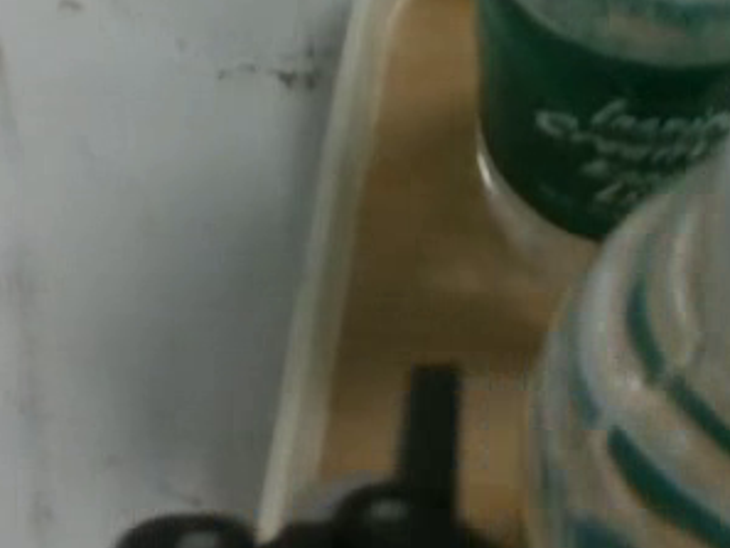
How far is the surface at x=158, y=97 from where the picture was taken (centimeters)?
32.2 cm
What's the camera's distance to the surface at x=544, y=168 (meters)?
0.248 m
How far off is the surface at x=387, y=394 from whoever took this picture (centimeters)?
29.0 cm
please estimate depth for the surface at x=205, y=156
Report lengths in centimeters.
31.5 cm
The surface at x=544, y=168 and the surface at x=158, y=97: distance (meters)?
0.106 m
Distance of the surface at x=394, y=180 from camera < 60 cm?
yes
